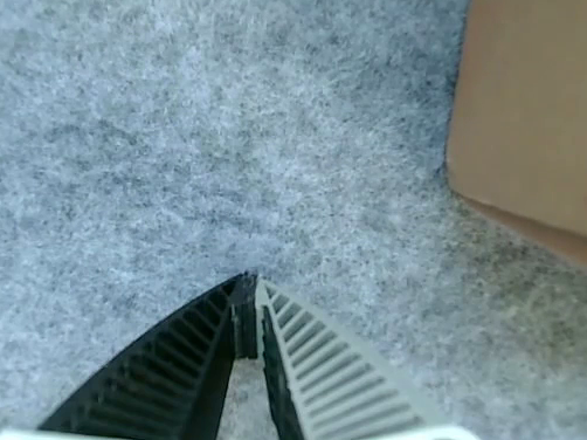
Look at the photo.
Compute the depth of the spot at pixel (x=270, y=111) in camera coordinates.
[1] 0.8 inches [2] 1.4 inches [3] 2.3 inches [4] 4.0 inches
[4]
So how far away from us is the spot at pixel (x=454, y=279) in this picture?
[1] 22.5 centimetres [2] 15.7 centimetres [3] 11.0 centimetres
[3]
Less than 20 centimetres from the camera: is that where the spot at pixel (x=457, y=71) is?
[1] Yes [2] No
[1]
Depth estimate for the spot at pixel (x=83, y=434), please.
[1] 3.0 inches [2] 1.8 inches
[1]
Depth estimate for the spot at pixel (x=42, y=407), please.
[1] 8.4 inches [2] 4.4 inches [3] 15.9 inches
[2]
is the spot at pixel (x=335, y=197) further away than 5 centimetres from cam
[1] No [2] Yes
[2]
